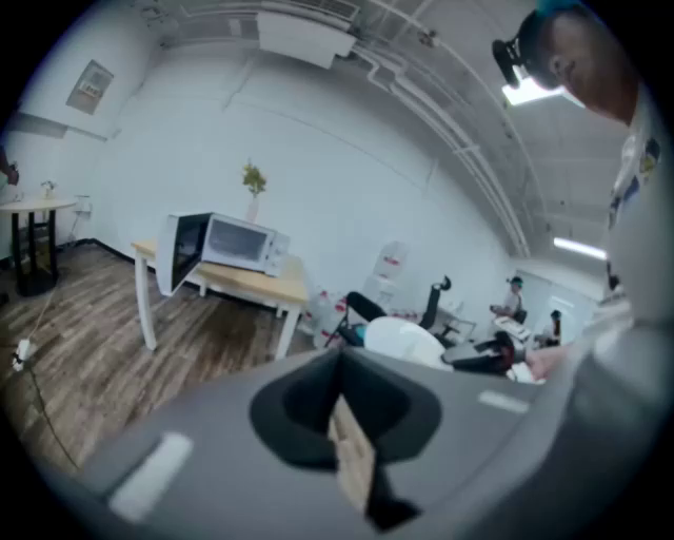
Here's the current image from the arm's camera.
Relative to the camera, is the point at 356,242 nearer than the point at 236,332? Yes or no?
No
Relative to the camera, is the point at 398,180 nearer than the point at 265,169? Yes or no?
No
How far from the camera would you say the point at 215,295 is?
~1.50 metres
